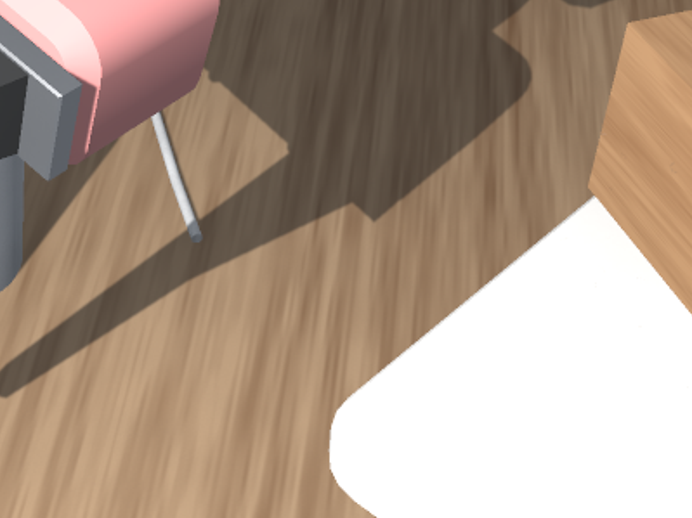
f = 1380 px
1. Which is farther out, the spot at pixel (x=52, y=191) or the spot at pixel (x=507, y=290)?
the spot at pixel (x=52, y=191)
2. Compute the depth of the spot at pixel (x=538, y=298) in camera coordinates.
253 millimeters
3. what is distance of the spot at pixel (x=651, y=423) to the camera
232 millimeters
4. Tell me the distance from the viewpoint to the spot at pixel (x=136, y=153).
539 millimeters
